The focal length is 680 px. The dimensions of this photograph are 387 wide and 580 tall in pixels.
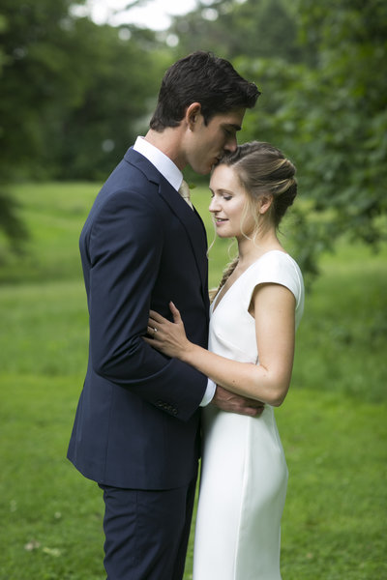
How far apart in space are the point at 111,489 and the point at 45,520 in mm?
2747

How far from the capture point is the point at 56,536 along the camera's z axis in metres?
4.57

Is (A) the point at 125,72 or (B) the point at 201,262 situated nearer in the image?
(B) the point at 201,262

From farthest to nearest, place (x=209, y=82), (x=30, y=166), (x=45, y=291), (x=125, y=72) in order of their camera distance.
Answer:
(x=125, y=72) → (x=30, y=166) → (x=45, y=291) → (x=209, y=82)

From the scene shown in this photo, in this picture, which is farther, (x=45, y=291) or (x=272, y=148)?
(x=45, y=291)

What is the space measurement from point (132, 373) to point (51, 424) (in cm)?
497

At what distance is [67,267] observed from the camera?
21781 mm

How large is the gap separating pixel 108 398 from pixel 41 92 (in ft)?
58.2

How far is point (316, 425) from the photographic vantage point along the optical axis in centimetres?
664

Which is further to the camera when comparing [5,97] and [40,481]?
[5,97]

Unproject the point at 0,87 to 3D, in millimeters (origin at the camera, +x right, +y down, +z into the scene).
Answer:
(-5005, -5256, 17703)

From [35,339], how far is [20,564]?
6.34 meters

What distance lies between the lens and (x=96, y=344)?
2.15 meters

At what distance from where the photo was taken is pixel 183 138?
2359 millimetres

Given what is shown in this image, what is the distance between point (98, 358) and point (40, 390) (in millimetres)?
6057

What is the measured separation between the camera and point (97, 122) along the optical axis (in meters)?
41.9

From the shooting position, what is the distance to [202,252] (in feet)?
7.99

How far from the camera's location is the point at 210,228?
80.5ft

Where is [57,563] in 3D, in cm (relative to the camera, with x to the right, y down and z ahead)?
(-84, 169, 421)

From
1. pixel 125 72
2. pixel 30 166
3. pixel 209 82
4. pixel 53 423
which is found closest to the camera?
pixel 209 82

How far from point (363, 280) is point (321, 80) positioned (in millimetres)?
7290

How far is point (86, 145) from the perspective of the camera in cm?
4428

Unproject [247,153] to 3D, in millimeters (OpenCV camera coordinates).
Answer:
(197, -502, 2502)
